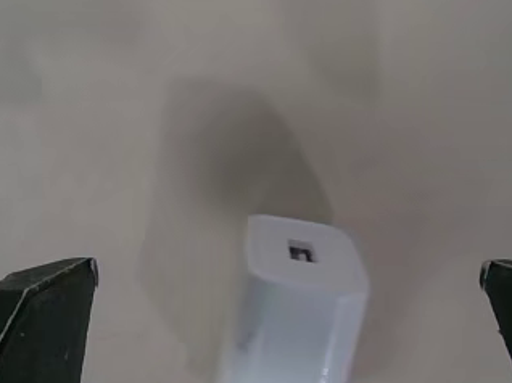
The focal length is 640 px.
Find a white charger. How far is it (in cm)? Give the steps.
Pixel: (289, 359)
Edge pixels: (225, 353), (348, 377)
Size in pixels = sqrt((348 - 225)^2 + (377 - 353)^2) = 125 px
Physical size ≈ 2.4 cm
Distance = focal length * physical size / size in pixels = 640 * 2.4 / 125 = 12.3 cm
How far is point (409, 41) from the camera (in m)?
0.134
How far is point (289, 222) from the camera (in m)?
0.138
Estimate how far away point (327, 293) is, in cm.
11.4
